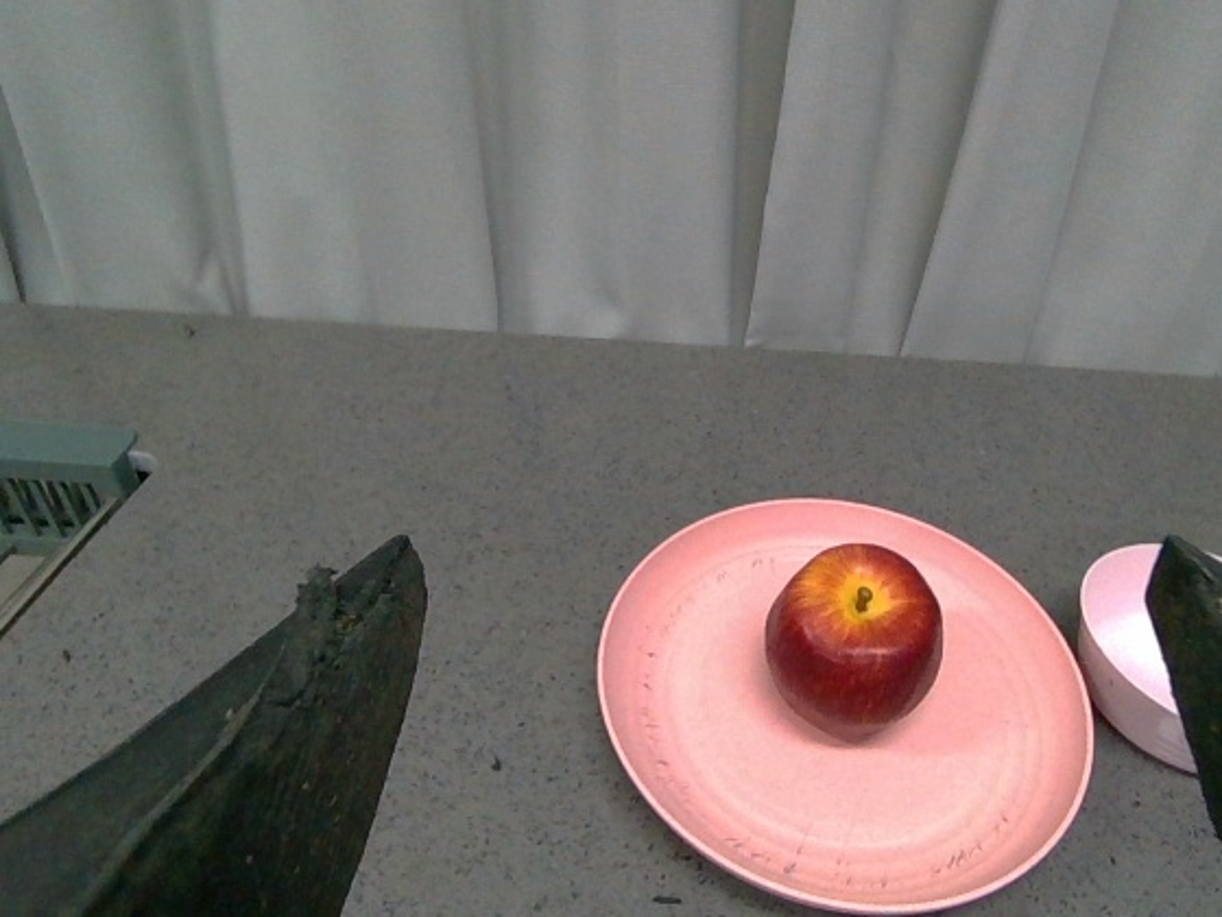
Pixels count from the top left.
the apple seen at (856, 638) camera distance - 37 centimeters
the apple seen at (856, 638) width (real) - 8 centimeters
